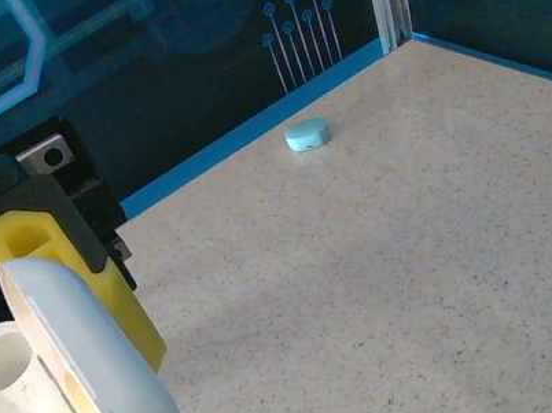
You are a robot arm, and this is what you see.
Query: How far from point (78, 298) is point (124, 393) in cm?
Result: Roughly 2.2 centimeters.
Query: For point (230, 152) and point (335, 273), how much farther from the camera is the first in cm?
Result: Roughly 26.3 centimeters.
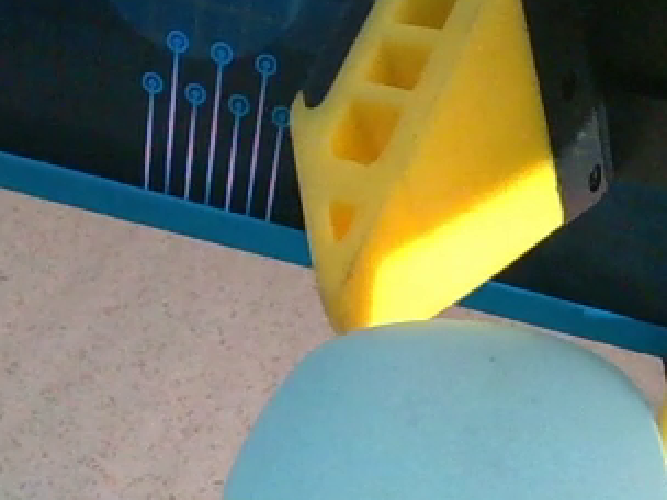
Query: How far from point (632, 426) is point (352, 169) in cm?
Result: Roughly 6.3 centimeters.
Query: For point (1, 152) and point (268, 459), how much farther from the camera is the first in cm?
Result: Roughly 71.3 centimeters.
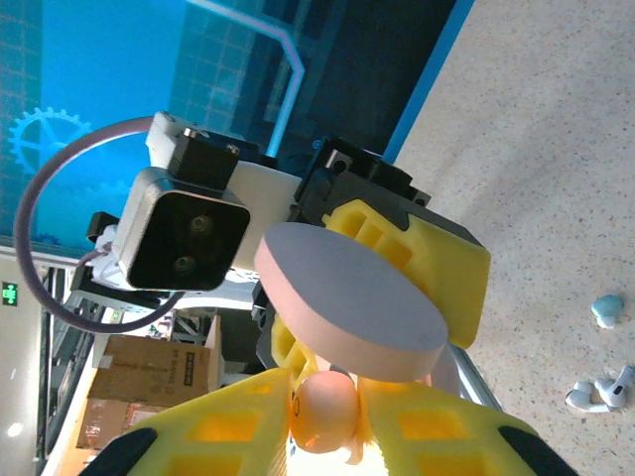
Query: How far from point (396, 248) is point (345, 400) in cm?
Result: Roughly 5.4 centimeters.
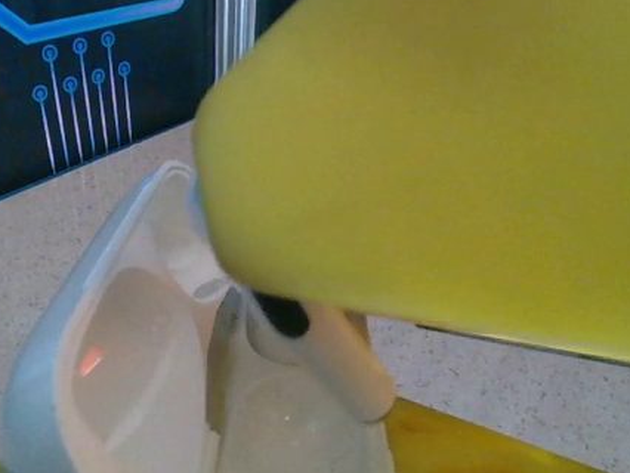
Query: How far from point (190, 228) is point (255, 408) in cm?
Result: Roughly 2.8 centimeters.
